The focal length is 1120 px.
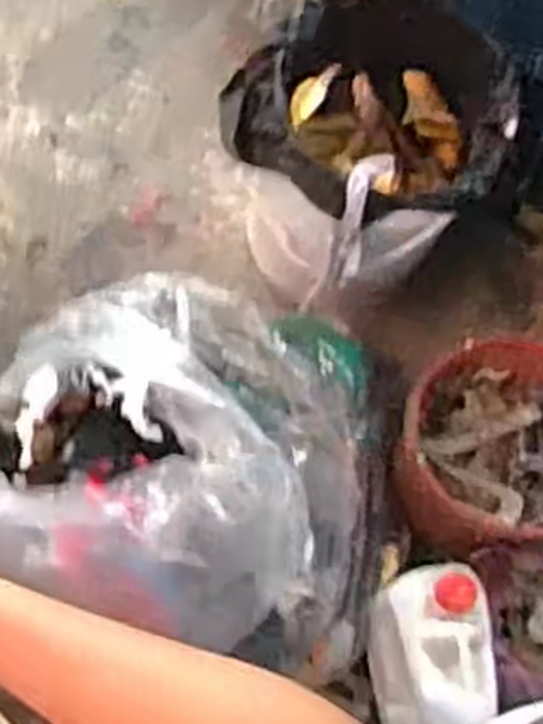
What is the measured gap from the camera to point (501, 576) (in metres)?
1.36

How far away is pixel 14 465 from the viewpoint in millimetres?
1416

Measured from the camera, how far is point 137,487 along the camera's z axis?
1.26 m

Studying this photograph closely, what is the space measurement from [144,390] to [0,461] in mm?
215

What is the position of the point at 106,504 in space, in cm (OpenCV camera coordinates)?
(-18.7, 16.2, 125.8)

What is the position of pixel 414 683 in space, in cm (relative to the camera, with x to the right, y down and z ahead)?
(16.0, 36.6, 128.7)

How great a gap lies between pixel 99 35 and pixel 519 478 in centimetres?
91.7

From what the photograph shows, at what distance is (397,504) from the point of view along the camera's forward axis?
145.5 centimetres

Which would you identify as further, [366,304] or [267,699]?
[366,304]

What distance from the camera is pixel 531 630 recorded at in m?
1.37

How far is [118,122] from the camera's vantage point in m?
1.71

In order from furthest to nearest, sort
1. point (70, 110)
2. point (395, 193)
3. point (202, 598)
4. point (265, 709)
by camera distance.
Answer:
point (70, 110)
point (395, 193)
point (202, 598)
point (265, 709)

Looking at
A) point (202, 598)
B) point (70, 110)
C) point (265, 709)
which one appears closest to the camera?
point (265, 709)

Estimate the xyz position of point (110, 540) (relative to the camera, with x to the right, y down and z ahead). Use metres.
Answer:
(-0.181, 0.200, 1.240)

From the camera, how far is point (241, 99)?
4.636 ft

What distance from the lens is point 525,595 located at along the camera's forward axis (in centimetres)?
137.1

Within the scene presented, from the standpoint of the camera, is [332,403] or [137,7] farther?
[137,7]

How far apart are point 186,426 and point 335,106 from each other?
462mm

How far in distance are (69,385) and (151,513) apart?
27.2 cm

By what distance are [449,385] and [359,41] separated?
0.46 metres

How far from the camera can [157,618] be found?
1229 millimetres

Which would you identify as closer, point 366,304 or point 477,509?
point 477,509

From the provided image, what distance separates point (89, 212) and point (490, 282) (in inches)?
23.00
